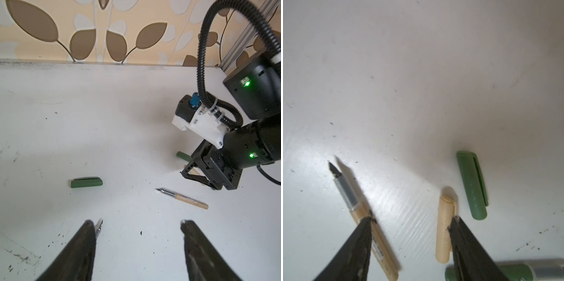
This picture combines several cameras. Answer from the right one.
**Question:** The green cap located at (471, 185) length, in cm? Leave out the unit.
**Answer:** 5.9

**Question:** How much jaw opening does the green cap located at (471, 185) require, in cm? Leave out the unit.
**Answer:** 1.9

